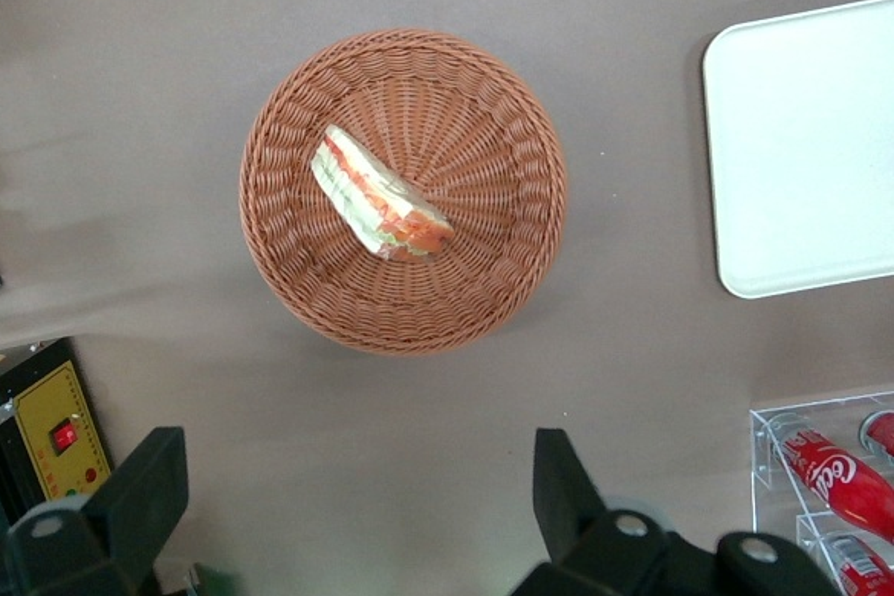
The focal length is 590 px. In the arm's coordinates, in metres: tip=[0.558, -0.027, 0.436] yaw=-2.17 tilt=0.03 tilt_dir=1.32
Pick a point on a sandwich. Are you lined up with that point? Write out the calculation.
Sandwich: at (379, 196)
Going straight down, the gripper lands at: (402, 242)
Error right in the picture ~ -0.017 m
Error up in the picture ~ 0.038 m
Picture right, in the arm's axes = (cos(yaw), sin(yaw)) = (cos(-2.17), sin(-2.17)) = (-0.564, -0.826)
Picture up, in the arm's axes = (-sin(yaw), cos(yaw)) = (0.826, -0.564)
Move = error right * picture right + error up * picture up = -0.017 * (-0.564, -0.826) + 0.038 * (0.826, -0.564) = (0.041, -0.007) m
Goal = tip + move = (0.558, -0.027) + (0.041, -0.007) = (0.599, -0.034) m
Length of the move = sqrt(0.041**2 + (-0.007)**2) = 0.042 m
Lined up (within 0.02 m)? 0.042 >= 0.02, so no
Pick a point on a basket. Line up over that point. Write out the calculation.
Basket: at (520, 255)
Going straight down, the gripper lands at: (402, 242)
Error right in the picture ~ 0.109 m
Error up in the picture ~ -0.026 m
Picture right, in the arm's axes = (cos(yaw), sin(yaw)) = (cos(-2.17), sin(-2.17)) = (-0.564, -0.826)
Picture up, in the arm's axes = (-sin(yaw), cos(yaw)) = (0.826, -0.564)
Move = error right * picture right + error up * picture up = 0.109 * (-0.564, -0.826) + (-0.026) * (0.826, -0.564) = (-0.083, -0.075) m
Goal = tip + move = (0.558, -0.027) + (-0.083, -0.075) = (0.475, -0.102) m
Length of the move = sqrt((-0.083)**2 + (-0.075)**2) = 0.112 m
Lined up already (within 0.02 m)? 0.112 >= 0.02, so no
